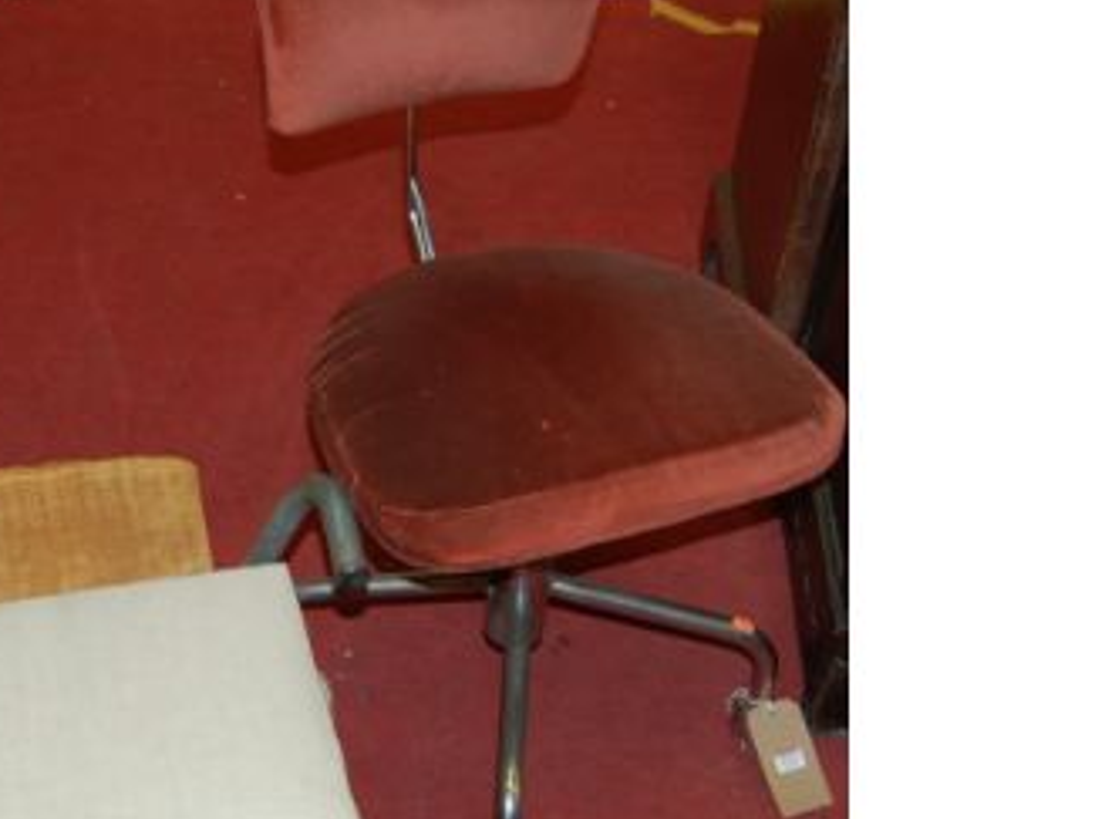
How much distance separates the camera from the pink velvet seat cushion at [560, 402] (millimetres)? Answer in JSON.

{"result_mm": 2205}

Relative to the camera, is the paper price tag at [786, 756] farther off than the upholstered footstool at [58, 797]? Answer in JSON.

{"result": true}

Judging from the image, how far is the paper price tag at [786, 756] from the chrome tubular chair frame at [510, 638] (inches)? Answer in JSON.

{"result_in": 12.0}

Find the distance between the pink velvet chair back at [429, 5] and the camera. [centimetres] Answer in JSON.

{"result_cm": 231.3}

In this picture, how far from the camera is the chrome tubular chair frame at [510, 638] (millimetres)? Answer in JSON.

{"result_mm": 2433}

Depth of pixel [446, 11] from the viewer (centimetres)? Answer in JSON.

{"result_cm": 232.4}

